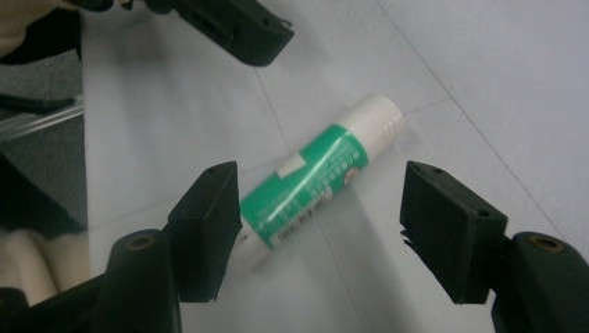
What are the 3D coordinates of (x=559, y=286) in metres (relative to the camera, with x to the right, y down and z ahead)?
(0.046, 0.021, 0.052)

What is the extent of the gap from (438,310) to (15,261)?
318 mm

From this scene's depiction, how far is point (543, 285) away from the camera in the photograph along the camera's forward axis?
0.172 ft

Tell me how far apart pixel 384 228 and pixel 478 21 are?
0.143 meters

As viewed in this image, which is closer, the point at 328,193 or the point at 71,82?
the point at 328,193

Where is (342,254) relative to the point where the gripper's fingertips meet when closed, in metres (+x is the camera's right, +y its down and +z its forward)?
(0.012, 0.029, 0.018)

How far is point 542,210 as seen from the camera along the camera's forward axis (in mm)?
128

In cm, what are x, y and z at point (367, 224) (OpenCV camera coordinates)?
(3.3, 2.5, 13.5)

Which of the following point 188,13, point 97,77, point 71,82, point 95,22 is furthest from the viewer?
point 71,82

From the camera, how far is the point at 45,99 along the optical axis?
1287 millimetres

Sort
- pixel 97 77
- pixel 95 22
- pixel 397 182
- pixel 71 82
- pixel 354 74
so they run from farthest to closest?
pixel 71 82 > pixel 95 22 > pixel 97 77 > pixel 354 74 > pixel 397 182

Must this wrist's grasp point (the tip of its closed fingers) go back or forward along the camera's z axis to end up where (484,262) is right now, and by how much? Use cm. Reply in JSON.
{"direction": "back", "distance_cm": 4.4}

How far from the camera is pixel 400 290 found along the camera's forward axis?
0.398 feet

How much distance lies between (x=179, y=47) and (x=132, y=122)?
60 millimetres

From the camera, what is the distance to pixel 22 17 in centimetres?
18.3

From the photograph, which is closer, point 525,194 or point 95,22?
point 525,194

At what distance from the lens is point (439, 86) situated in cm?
16.2

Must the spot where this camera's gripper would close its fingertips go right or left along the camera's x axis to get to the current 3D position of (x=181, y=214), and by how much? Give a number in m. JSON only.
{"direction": "left", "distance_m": 0.035}

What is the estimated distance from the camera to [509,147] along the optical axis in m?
0.143

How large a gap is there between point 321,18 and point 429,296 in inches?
6.70

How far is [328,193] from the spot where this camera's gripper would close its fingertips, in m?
0.014

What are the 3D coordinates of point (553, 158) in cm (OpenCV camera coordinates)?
(12.0, -0.4, 13.8)

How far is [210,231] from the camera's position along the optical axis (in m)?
0.072

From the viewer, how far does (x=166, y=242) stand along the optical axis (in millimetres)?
66

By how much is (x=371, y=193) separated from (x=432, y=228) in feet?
0.194

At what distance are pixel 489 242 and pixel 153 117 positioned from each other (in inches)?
6.71
